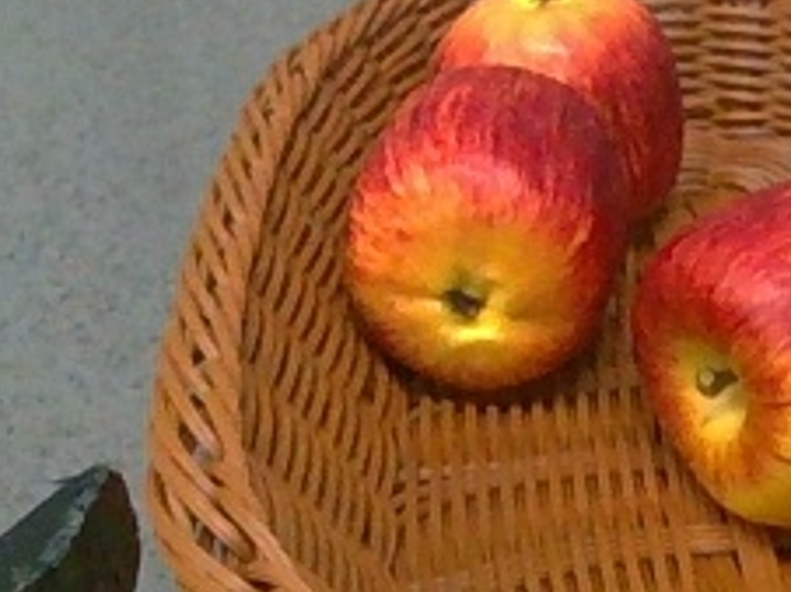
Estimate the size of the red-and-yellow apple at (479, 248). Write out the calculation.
Real span ~ 7.3 cm
Edges: (436, 379), (537, 76)
Apparent span = sqrt((537 - 436)**2 + (379 - 76)**2) = 319 px
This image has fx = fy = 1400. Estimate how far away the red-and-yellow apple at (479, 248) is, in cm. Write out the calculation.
Distance from the camera = focal length * real span / apparent span = 1400 * 7.3 / 319 = 32.0 cm
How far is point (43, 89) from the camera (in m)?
0.497
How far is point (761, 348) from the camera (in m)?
0.263
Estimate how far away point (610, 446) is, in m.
0.317
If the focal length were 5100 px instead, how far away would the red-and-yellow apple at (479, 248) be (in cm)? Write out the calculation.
Distance from the camera = focal length * real span / apparent span = 5100 * 7.3 / 319 = 116.7 cm
